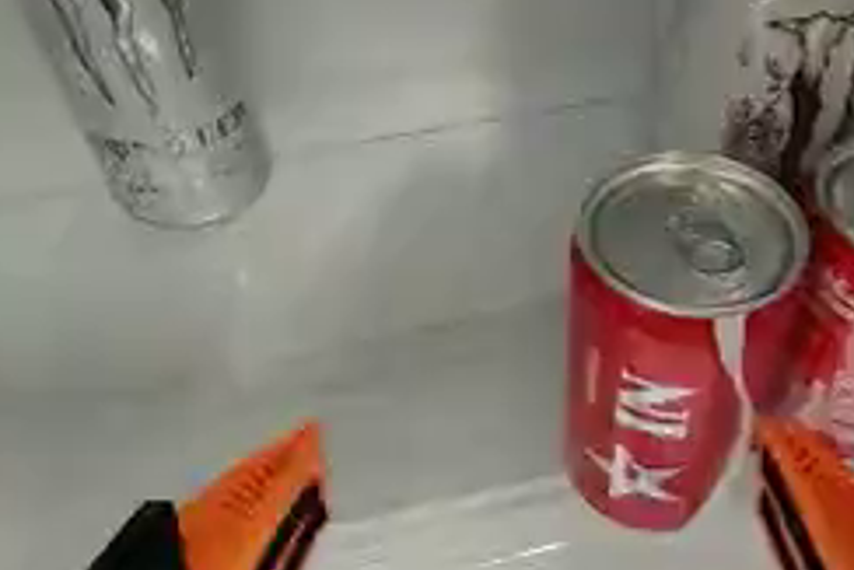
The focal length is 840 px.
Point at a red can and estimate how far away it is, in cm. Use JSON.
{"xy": [691, 243], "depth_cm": 19.5}
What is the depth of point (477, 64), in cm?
38.1
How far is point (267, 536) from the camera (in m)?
0.157
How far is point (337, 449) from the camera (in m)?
0.452
